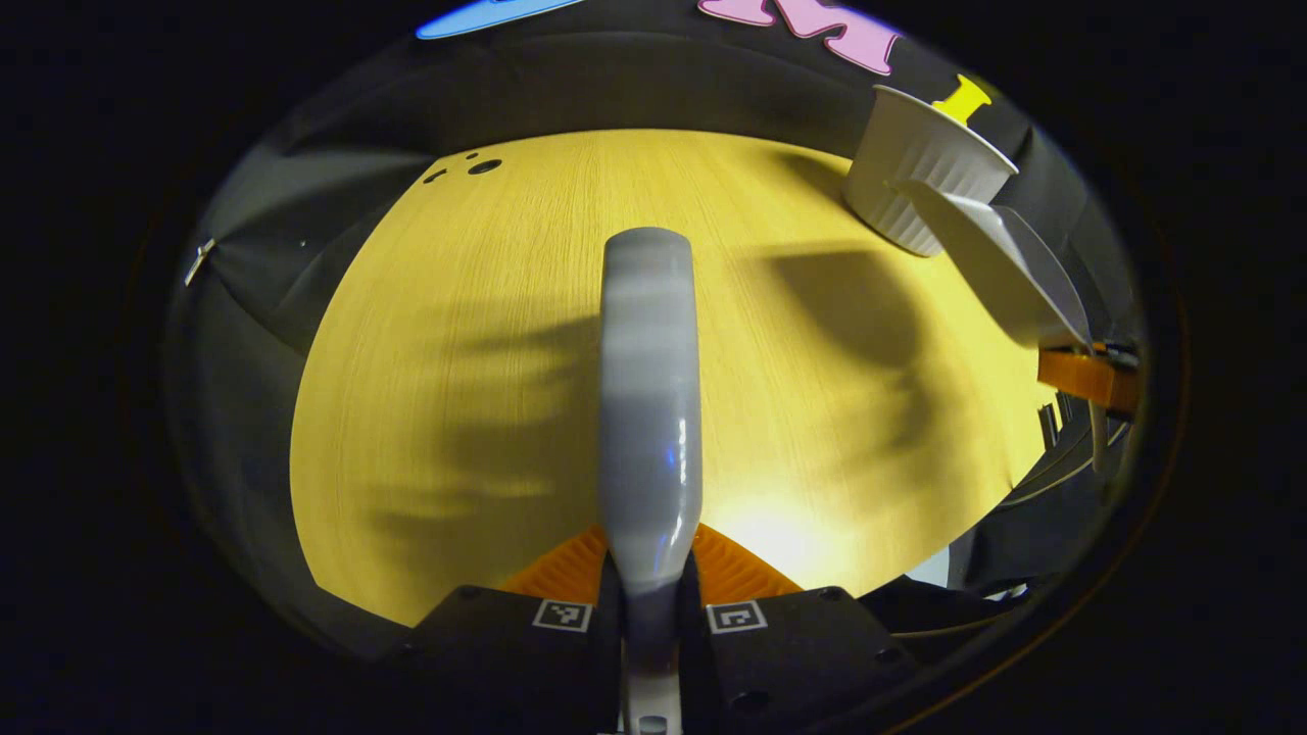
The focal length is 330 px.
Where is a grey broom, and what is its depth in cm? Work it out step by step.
Position in the image: (649, 408)
Edges: (598, 481), (702, 481)
Size in pixels = 702 − 598 = 104 px
True size ≈ 3.4 cm
Distance from the camera = focal length × true size ÷ size in pixels = 330 × 3.4 ÷ 104 = 10.8 cm
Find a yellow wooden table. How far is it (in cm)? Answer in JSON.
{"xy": [470, 337], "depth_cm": 21.6}
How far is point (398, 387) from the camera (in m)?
0.20
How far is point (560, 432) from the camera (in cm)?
18.9
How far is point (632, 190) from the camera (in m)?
0.30
